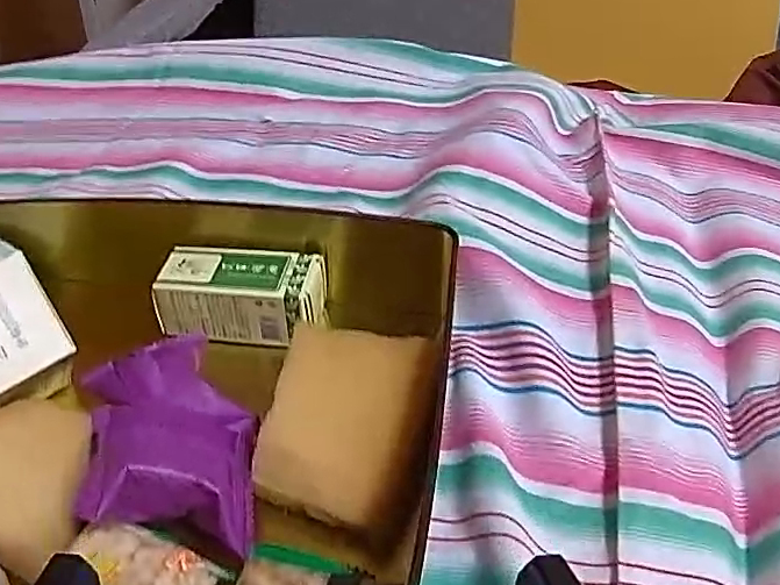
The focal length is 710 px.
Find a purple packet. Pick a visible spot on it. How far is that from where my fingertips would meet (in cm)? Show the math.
Where the fingertips would meet: pixel (310, 566), depth ≈ 12.9 cm
Purple packet: pixel (169, 457), depth ≈ 22.5 cm
Ahead = object depth - fingertip depth = 22.5 - 12.9 = 9.6 cm
Right of the fingertips ≈ -4.4 cm
Down from the fingertips ≈ -0.8 cm
Distance = √(ahead² + right² + down²) = √(9.6² + (-4.4)² + (-0.8)²) = 10.6 cm
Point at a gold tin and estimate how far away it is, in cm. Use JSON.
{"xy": [98, 257], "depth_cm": 35.0}
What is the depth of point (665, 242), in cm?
35.4
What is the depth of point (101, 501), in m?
0.21
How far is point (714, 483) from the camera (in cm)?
24.6
